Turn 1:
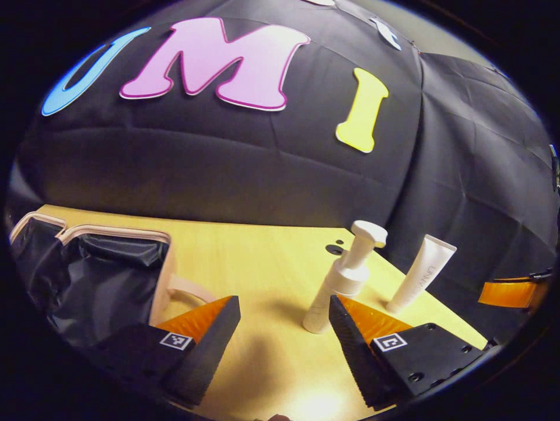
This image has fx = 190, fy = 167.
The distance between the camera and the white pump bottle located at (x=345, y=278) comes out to 17.4 centimeters.
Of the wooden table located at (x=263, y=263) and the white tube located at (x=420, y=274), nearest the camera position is the white tube.
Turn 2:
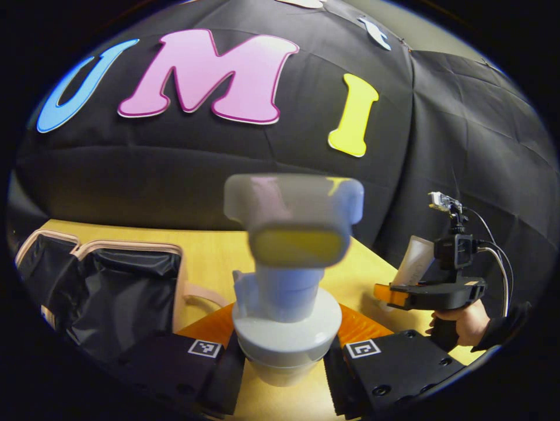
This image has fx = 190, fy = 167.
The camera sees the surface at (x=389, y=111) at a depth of 49.6 centimeters.
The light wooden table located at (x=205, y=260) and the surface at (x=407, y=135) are 84.9 centimeters apart.
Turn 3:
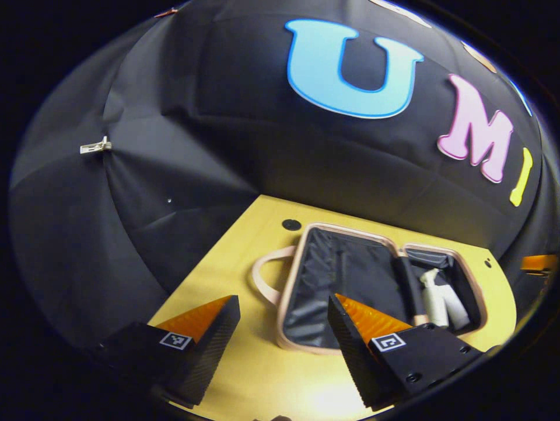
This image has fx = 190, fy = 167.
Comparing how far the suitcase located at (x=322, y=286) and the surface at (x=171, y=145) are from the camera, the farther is the surface at (x=171, y=145).
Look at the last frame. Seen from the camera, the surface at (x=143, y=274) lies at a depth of 44.5 centimeters.
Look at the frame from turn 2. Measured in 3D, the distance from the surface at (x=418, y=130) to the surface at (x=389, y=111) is 19.6 centimeters.
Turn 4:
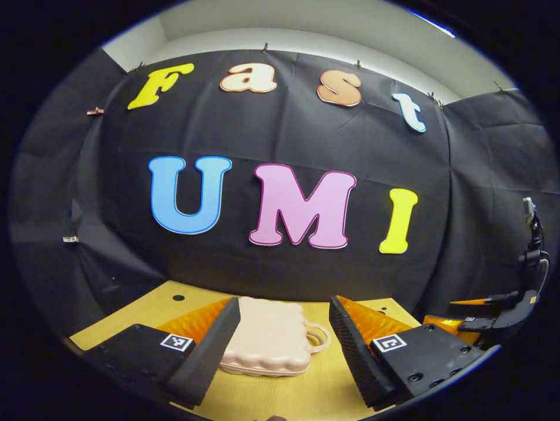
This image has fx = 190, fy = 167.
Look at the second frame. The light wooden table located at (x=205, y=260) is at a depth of 40.0 centimeters.
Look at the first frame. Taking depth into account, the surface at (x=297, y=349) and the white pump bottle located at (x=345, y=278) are 15.2 centimeters apart.
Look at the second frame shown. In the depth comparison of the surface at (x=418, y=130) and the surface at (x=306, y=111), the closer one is the surface at (x=306, y=111).
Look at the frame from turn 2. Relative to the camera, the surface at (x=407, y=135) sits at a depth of 57.9 centimeters.
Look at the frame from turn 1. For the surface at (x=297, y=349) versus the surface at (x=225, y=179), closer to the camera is the surface at (x=297, y=349).
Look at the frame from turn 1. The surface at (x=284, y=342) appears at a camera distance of 20.9 centimeters.
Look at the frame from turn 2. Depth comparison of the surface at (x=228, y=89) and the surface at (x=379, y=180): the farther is the surface at (x=379, y=180).
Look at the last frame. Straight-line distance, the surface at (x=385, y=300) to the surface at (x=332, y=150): 81.4 centimeters.
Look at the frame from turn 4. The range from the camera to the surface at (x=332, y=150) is 64.2 centimeters.
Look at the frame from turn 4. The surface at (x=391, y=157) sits 64.0 centimeters from the camera.
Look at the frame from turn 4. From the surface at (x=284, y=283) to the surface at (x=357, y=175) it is 55.4 centimeters.
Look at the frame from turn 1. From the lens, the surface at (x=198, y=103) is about 29.5 centimeters away.
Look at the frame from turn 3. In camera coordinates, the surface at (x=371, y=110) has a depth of 33.0 centimeters.
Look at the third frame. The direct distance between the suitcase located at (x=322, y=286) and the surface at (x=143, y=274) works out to 53.4 centimeters.
